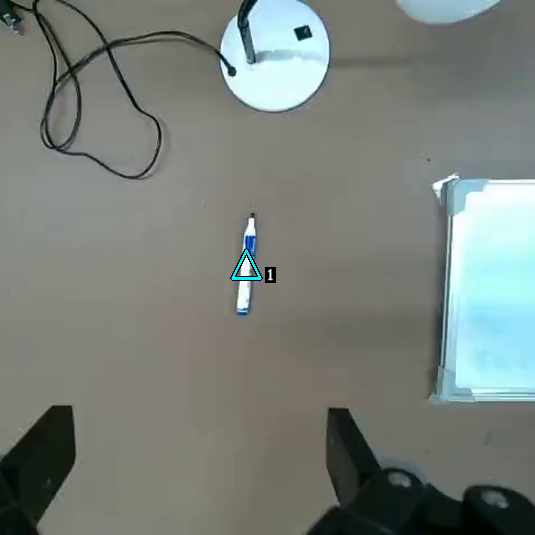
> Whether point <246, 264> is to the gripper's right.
yes
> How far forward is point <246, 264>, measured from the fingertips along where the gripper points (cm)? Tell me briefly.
Around 42.6 cm to go.
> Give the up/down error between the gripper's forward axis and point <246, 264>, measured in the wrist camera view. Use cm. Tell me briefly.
Shift 0.9 cm up to line up.
